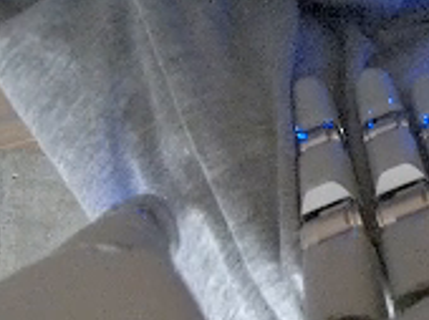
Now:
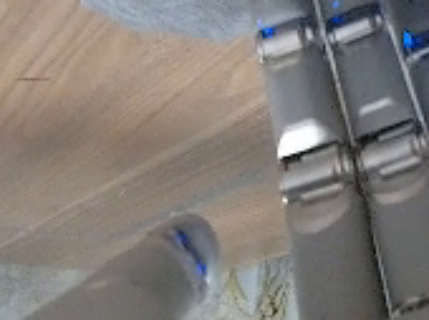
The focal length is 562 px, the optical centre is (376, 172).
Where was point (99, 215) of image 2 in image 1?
out of view
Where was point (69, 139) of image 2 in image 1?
out of view
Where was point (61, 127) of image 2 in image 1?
out of view
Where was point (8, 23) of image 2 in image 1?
out of view
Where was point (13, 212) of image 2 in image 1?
out of view
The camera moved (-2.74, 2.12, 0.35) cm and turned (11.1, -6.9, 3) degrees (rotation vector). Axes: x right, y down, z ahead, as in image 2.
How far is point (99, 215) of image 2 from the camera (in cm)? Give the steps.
In image 1: out of view, so can't triangulate
Estimated depth ~ 58.5 cm
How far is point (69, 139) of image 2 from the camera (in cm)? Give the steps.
In image 1: out of view, so can't triangulate
Estimated depth ~ 40.1 cm
